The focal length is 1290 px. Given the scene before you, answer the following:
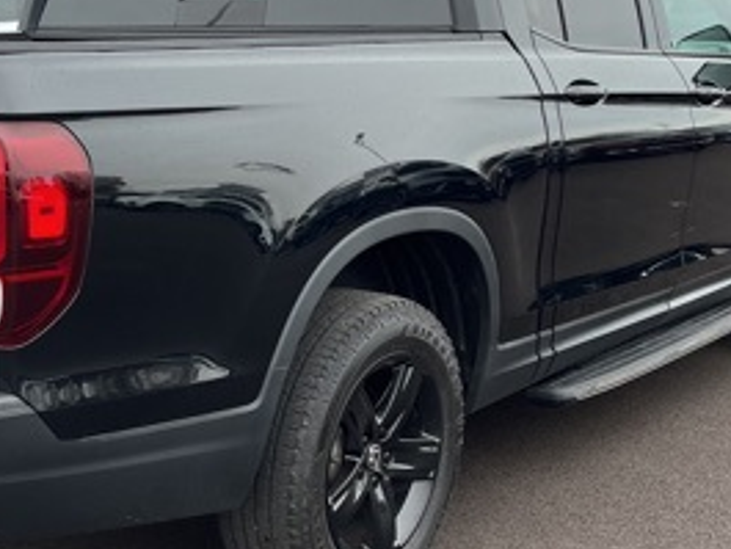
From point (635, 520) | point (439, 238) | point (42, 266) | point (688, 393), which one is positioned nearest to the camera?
point (42, 266)

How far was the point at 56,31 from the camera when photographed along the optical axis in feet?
13.9

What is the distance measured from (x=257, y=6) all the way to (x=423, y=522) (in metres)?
1.60

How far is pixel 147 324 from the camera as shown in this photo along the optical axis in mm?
2516

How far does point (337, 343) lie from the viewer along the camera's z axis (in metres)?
2.96

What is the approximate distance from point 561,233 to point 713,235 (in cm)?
124

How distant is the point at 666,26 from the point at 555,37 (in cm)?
88

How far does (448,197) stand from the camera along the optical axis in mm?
3254

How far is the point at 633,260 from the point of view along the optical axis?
425cm

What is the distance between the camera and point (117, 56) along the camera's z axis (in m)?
2.47

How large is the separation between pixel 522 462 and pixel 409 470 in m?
1.17

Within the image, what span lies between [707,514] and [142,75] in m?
2.38

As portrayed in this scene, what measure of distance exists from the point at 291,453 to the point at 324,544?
10.6 inches

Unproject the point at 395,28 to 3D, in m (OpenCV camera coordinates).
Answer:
(0.08, -0.68, 3.66)

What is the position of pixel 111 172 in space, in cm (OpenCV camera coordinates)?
(-48, -19, 240)

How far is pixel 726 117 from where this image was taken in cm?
479

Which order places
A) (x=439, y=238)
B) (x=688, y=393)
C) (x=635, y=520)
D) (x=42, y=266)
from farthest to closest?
(x=688, y=393), (x=635, y=520), (x=439, y=238), (x=42, y=266)

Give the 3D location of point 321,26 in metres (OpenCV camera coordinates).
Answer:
(-0.13, -0.71, 3.74)

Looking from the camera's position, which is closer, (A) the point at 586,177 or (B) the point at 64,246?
(B) the point at 64,246

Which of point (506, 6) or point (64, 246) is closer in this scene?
point (64, 246)

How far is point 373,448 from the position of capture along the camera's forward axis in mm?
3221

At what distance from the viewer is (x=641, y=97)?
4171 millimetres

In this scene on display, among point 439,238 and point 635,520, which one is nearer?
point 439,238
